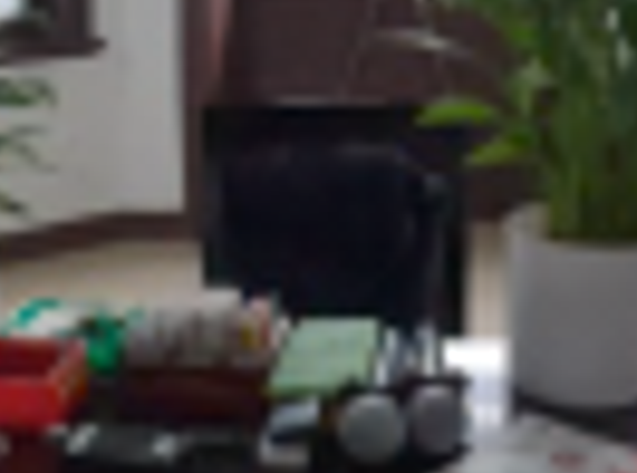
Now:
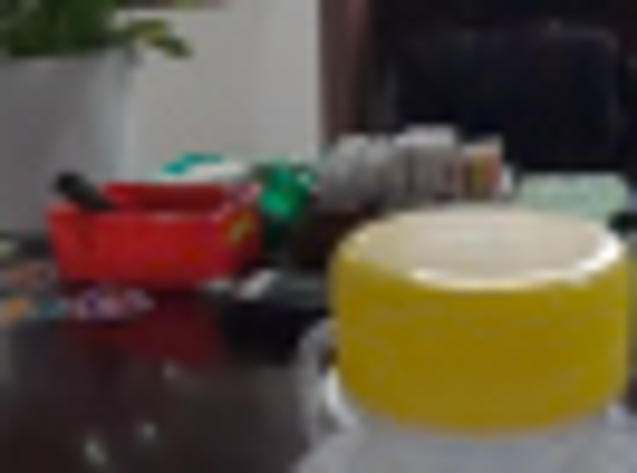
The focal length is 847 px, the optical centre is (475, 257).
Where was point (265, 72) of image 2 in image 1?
[129, 122]
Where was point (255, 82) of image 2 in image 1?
[120, 132]
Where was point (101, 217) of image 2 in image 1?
out of view
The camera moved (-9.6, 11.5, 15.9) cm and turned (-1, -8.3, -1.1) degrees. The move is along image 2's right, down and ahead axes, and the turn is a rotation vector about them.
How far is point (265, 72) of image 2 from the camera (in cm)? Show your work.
Same point in image 1: (129, 122)
Lens distortion: too large to triangulate
Depth ≈ 344.7 cm
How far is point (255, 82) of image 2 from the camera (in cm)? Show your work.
Same point in image 1: (120, 132)
Lens distortion: too large to triangulate
Depth ≈ 345.2 cm
